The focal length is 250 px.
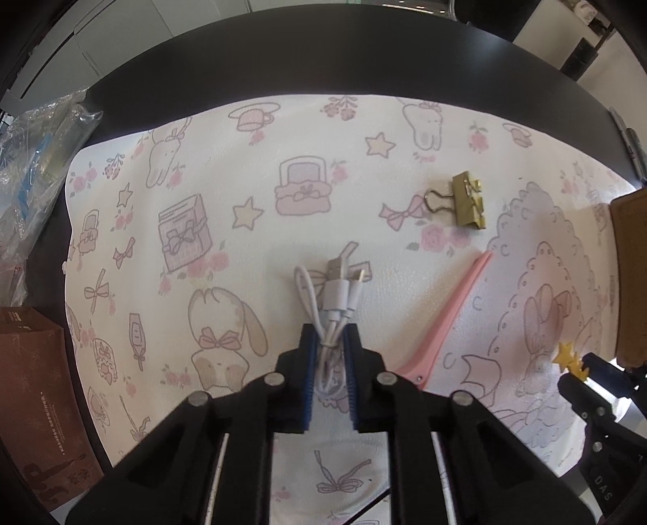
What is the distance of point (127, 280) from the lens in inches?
5.38

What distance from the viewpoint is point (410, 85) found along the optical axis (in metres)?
0.146

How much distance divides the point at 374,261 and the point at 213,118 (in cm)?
15.4

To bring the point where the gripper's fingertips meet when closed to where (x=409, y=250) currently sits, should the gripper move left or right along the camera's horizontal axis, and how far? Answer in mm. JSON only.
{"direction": "right", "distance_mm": 47}

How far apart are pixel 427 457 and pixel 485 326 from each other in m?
0.113

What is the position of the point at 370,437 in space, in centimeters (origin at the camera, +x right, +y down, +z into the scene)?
(2.7, 10.6, 12.7)

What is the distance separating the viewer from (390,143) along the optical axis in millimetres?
142

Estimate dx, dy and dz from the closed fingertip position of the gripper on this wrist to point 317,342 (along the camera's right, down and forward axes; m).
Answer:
(-0.005, 0.003, -0.009)

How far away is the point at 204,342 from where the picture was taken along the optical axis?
0.133m

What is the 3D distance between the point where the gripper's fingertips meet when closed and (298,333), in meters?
0.016

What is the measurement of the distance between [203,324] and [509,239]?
0.207m

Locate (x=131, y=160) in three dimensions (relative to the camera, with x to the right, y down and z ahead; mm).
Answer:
(-163, -89, 144)

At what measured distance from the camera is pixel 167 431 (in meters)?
0.053

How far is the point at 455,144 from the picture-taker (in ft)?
0.464

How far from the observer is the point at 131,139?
0.479 ft

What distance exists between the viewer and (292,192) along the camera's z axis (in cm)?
14.0

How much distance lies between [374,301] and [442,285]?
0.137 ft

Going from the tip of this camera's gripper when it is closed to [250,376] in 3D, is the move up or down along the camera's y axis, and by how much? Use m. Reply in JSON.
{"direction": "down", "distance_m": 0.030}

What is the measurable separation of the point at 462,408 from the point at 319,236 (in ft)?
0.360

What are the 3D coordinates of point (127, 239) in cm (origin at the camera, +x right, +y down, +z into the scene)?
(-14.8, -2.1, 13.9)

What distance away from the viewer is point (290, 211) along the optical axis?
0.455ft

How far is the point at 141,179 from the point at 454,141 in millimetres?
233
